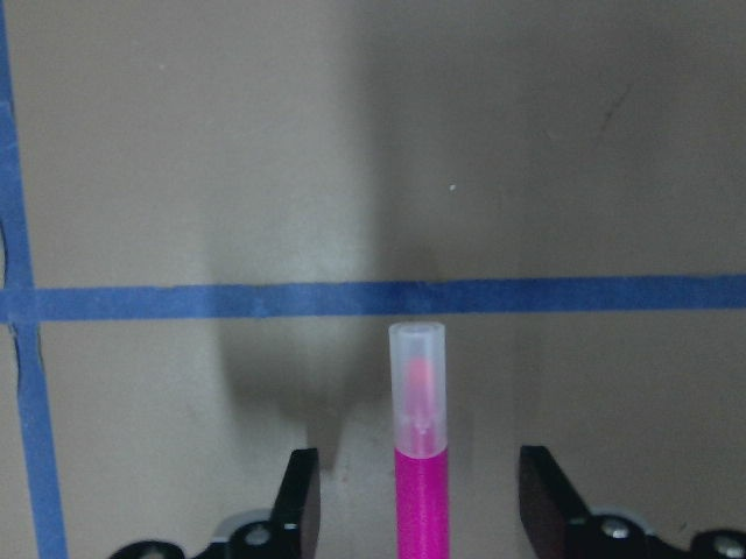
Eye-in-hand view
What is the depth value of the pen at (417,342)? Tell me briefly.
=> I'd estimate 0.152 meters.
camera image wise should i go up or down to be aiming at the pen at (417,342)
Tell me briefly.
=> Go up.
